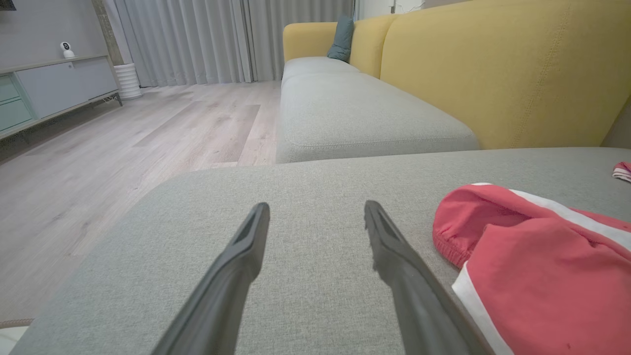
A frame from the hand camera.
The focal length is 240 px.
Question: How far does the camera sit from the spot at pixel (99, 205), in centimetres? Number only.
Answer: 98.3

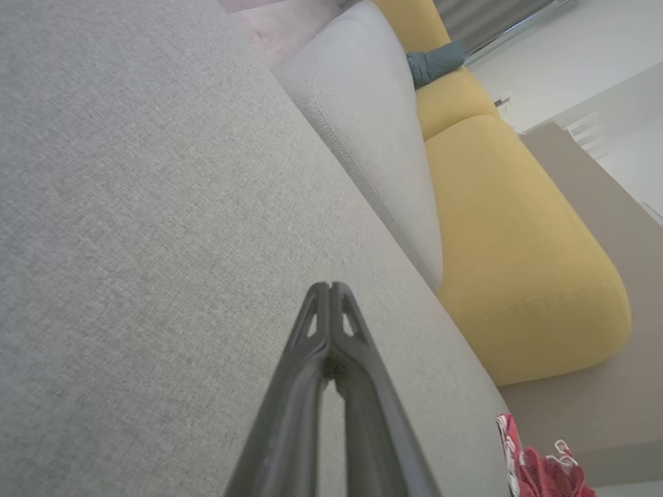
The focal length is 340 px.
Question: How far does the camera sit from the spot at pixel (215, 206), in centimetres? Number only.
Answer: 20.8

